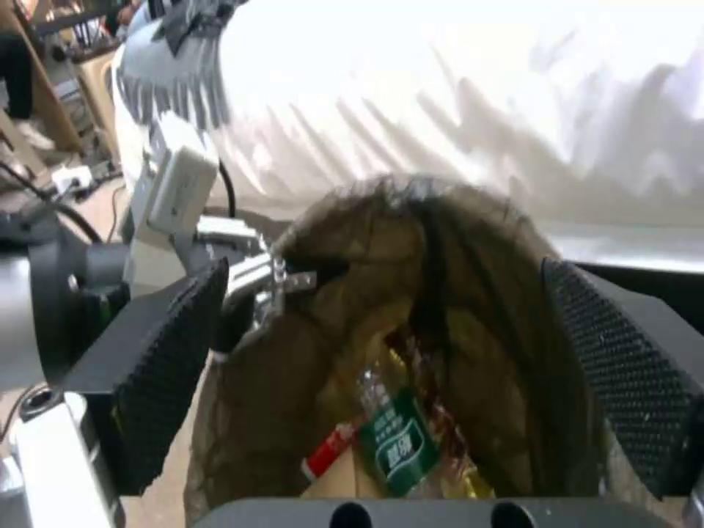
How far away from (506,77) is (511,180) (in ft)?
0.298

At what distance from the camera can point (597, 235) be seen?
370mm

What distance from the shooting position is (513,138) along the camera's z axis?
408 millimetres

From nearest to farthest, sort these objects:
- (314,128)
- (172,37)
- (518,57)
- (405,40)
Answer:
(518,57) < (405,40) < (314,128) < (172,37)

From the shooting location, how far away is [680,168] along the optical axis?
12.35 inches

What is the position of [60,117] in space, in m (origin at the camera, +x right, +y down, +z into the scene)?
(-1.947, -0.730, 2.344)

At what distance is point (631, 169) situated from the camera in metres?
0.343

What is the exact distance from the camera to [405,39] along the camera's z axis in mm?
460

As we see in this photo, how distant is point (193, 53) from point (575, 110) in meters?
0.726

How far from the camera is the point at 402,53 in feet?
1.529

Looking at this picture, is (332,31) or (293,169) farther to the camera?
(293,169)

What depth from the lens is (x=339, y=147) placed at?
1.894 feet

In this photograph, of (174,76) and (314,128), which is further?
(174,76)

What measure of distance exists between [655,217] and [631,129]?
0.066m

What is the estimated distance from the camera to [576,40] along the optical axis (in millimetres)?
348

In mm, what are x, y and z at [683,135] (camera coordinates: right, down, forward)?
(285, -85, 311)

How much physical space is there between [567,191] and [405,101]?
21.6cm
